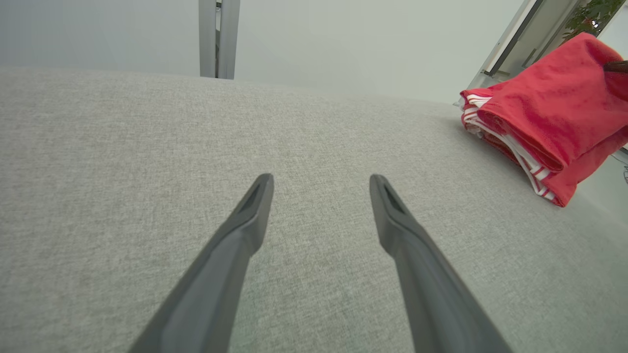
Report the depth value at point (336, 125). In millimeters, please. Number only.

270

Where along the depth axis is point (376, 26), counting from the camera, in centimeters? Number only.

65.9

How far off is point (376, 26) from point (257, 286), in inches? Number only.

28.9

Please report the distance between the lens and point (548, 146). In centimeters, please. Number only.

27.5

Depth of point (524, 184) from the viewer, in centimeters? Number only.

30.6

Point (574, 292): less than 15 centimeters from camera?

no

